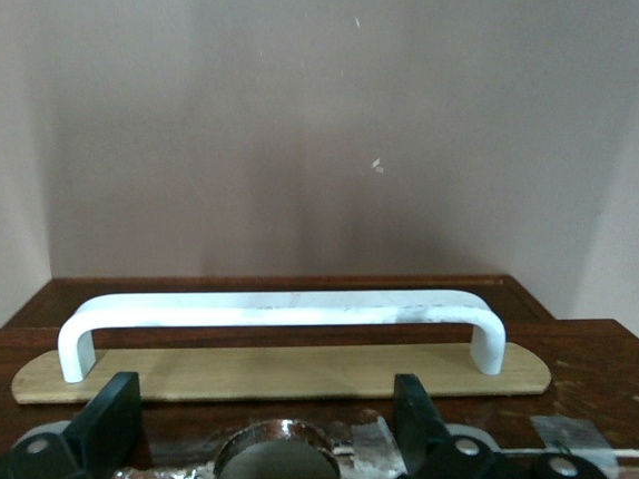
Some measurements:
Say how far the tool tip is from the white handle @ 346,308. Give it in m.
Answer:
0.048 meters
